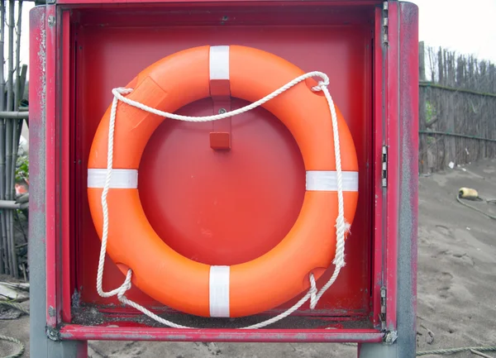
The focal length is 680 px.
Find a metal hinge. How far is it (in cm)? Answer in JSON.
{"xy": [384, 166], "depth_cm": 172.2}
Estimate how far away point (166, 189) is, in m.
1.962
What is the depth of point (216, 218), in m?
1.954
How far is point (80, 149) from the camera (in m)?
1.948
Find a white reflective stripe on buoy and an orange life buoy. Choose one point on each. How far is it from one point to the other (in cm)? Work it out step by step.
White reflective stripe on buoy: at (219, 291), depth: about 178.4 cm
Orange life buoy: at (264, 269), depth: about 179.0 cm
Offset across the image: about 13.1 cm
Depth offset = 179.0 - 178.4 = 0.6 cm
Total distance = sqrt(offset across the image^2 + depth offset^2) = sqrt(13.1^2 + 0.6^2) = 13.1 cm
